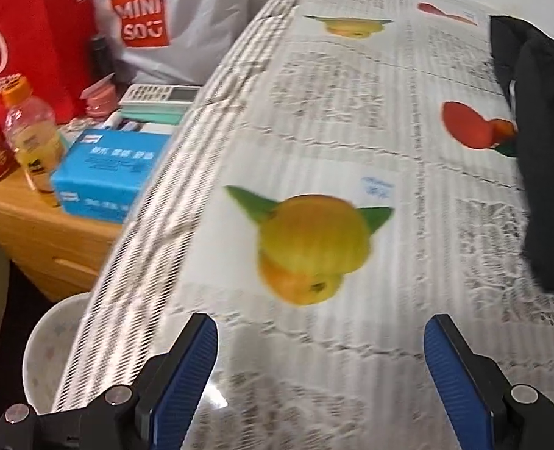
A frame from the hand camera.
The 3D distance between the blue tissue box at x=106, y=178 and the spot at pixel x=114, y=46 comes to 26.1cm.
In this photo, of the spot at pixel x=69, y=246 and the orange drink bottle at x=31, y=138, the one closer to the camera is the orange drink bottle at x=31, y=138.
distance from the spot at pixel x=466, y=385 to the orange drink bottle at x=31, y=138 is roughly 41.2cm
